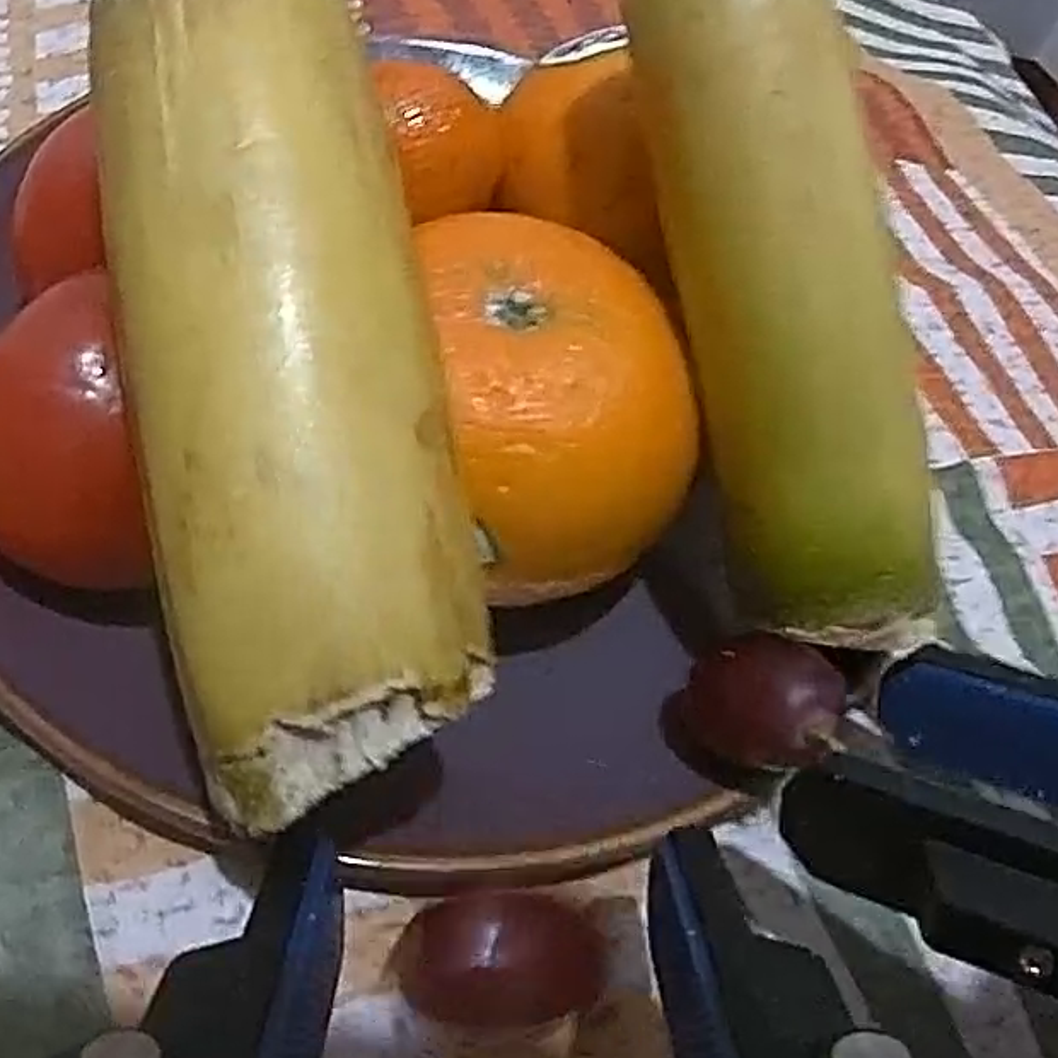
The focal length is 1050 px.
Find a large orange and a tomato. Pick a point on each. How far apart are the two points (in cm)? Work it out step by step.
Large orange: at (560, 352), depth ≈ 14.1 cm
Tomato: at (38, 429), depth ≈ 12.7 cm
Difference in the image plane ≈ 7.0 cm
Depth difference = 14.1 − 12.7 = 1.4 cm
Total distance = √(difference in the image plane² + depth difference²) = √(7.0² + 1.4²) = 7.1 cm
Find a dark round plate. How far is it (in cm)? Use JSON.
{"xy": [560, 775], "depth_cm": 14.9}
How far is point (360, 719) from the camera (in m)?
0.104
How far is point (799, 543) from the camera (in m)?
0.142
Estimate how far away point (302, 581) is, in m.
0.101
